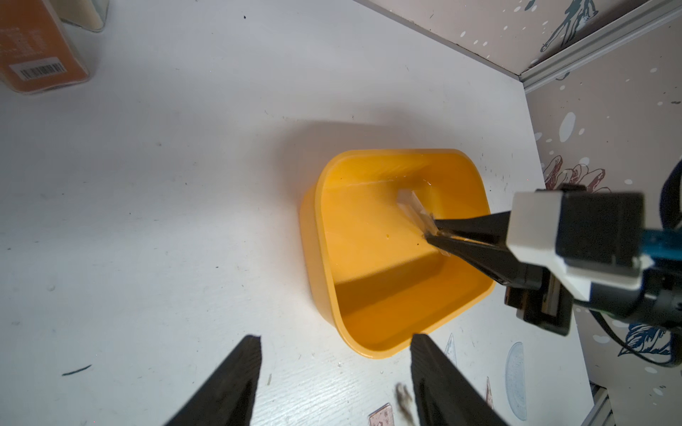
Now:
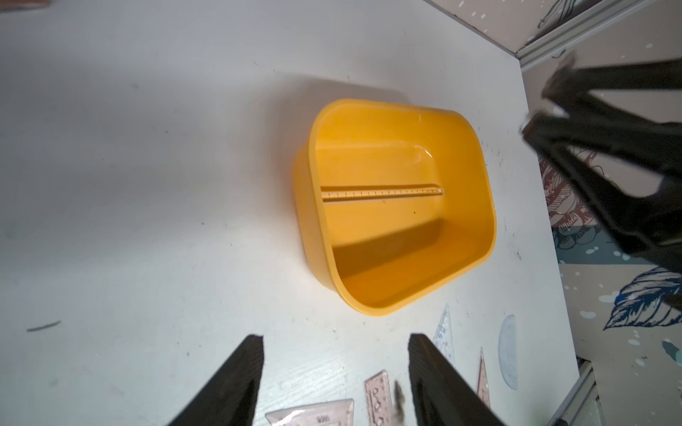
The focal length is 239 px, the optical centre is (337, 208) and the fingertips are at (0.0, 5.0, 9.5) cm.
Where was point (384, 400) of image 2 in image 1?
out of view
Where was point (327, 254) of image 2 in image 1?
[330, 292]
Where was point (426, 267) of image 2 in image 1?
[429, 301]
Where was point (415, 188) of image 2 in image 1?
[419, 220]
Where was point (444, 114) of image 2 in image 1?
[445, 153]
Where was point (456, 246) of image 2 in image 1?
[462, 276]
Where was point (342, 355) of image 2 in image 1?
[347, 389]
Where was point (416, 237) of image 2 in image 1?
[420, 267]
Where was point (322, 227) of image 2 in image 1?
[325, 265]
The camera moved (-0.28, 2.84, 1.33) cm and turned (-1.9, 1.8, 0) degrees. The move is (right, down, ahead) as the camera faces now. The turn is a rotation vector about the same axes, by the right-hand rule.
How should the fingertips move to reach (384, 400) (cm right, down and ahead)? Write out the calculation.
Same point in image 1: out of view, so can't triangulate
Depth: about 25.1 cm
Right of the camera: about 4.9 cm
Down from the camera: about 18.9 cm
Offset = (right, down, depth) - fingertips = (4.9, 18.9, 25.1) - (0.0, 5.0, 9.5) = (4.9, 13.9, 15.6) cm
Between the fingers? no
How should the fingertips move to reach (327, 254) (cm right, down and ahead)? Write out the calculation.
Same point in image 1: (330, 292)
Lens distortion: small, but non-square pixels can throw off triangulation
Depth: about 16.6 cm
Right of the camera: about -0.7 cm
Down from the camera: about 3.0 cm
Offset = (right, down, depth) - fingertips = (-0.7, 3.0, 16.6) - (0.0, 5.0, 9.5) = (-0.7, -2.0, 7.1) cm
Between the fingers? no
